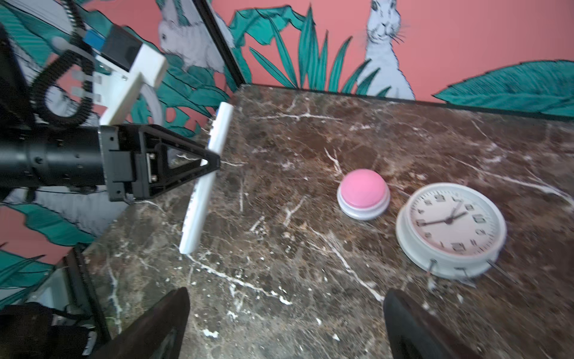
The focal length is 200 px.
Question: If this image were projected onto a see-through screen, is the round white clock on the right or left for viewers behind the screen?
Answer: left

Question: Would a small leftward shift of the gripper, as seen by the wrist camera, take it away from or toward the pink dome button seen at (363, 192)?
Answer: away from

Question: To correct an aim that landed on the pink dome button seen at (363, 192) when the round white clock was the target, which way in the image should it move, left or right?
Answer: right

